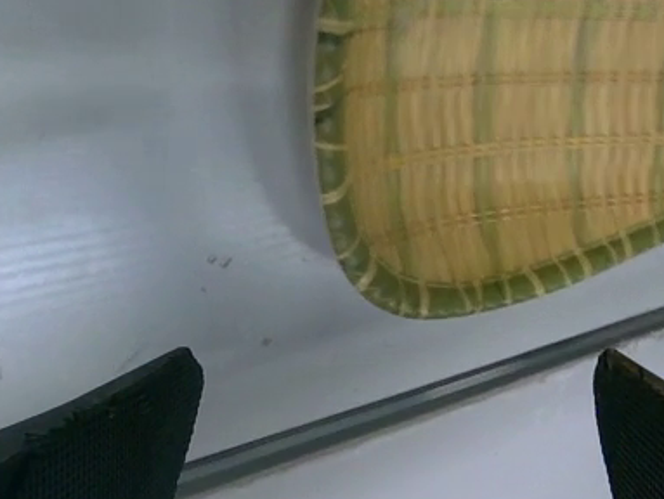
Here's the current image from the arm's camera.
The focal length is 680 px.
* **lens-to-tray located at (x=533, y=77) distance:** 27 centimetres
* **nearest to cam (point (x=657, y=385)|point (x=181, y=186)):** point (x=657, y=385)
* **point (x=59, y=359) range from camera:** 24 centimetres
